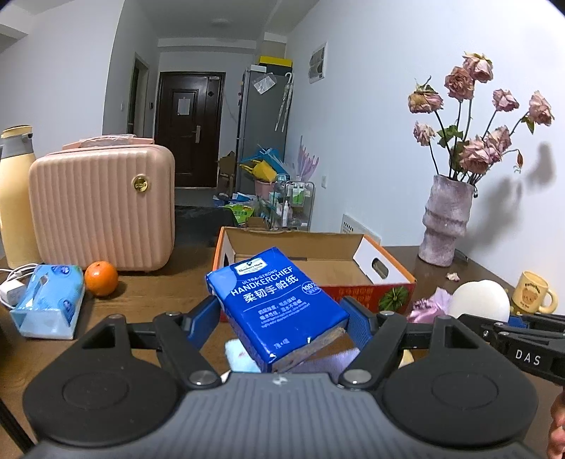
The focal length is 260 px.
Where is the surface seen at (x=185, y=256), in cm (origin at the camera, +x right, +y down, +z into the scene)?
(-21.0, 4.5, 55.7)

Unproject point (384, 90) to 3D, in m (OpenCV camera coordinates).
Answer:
(0.550, -0.775, 1.181)

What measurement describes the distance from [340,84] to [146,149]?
170.6cm

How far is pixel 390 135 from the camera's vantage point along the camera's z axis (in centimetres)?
118.1

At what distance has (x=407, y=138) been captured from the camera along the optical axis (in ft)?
3.486

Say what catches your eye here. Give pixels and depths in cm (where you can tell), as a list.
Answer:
- bear mug [535, 295]
- yellow bottle [16, 198]
- worktop [152, 293]: 41.3 cm
- pink suitcase [102, 208]: 38.6 cm
- open cardboard box [318, 268]: 57.2 cm
- blue tissue pack [49, 300]

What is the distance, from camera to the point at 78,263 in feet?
1.318

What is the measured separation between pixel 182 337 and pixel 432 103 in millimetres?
497

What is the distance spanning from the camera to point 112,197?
1.262 ft

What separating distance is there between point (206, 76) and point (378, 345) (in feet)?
16.199

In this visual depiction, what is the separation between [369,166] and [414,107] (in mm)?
1038

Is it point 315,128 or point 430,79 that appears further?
point 315,128

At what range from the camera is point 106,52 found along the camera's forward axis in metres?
1.677

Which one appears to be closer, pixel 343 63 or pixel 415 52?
pixel 415 52

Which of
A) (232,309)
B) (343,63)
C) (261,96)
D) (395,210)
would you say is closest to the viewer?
(232,309)

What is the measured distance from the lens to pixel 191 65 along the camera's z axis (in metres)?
3.719

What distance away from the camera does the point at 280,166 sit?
247.5 centimetres

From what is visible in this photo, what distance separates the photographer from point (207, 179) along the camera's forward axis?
4.625 metres
